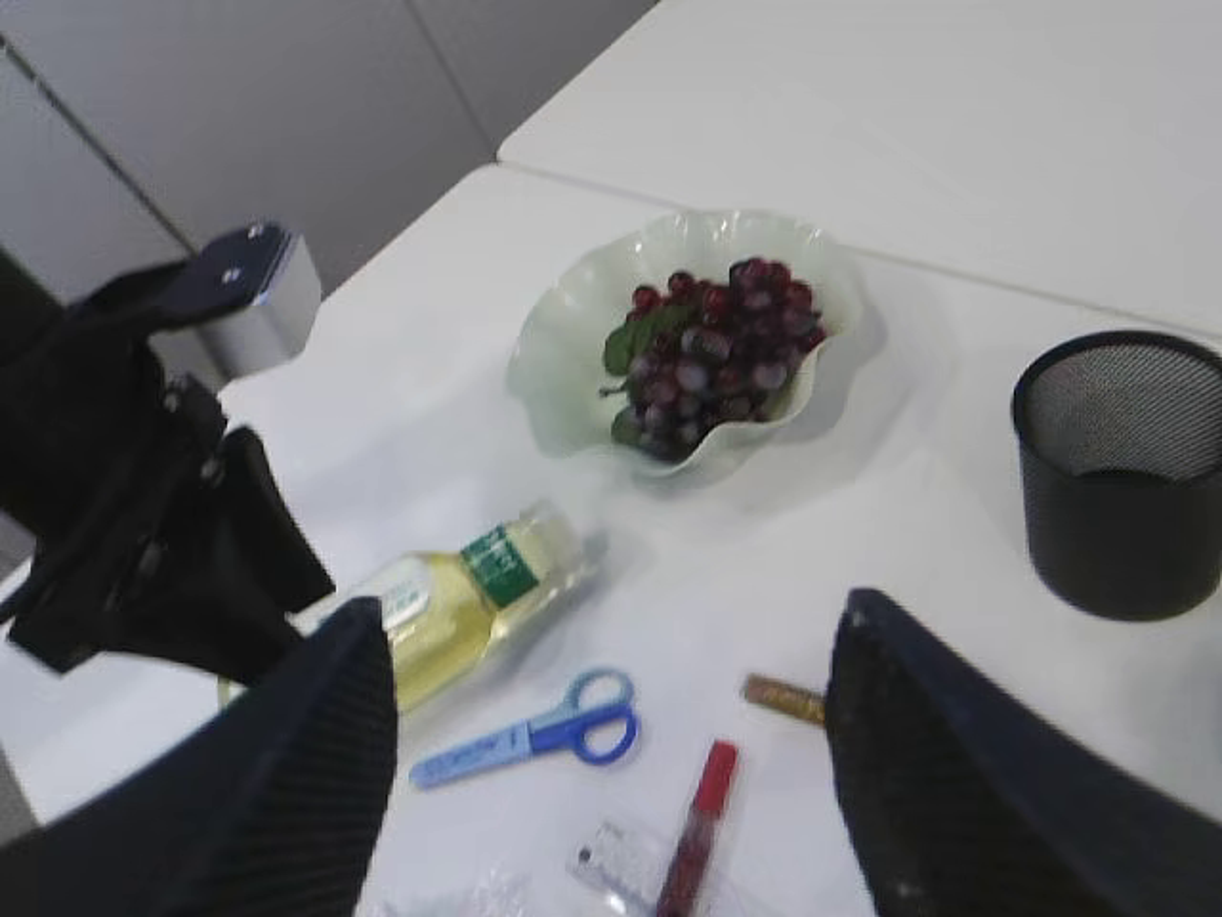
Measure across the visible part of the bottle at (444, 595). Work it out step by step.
Actual span: about 7.0 cm
Endpoints: (419, 552), (481, 659)
Span in the image = sqrt((481 - 419)^2 + (659 - 552)^2) = 124 px
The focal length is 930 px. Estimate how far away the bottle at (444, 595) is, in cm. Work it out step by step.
Distance from the camera = focal length * actual span / span in the image = 930 * 7.0 / 124 = 52.5 cm
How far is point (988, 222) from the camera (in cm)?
61.8
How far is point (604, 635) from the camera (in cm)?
51.4
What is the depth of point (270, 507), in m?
0.348
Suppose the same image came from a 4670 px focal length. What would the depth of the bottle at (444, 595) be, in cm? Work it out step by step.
Distance from the camera = focal length * actual span / span in the image = 4670 * 7.0 / 124 = 263.6 cm
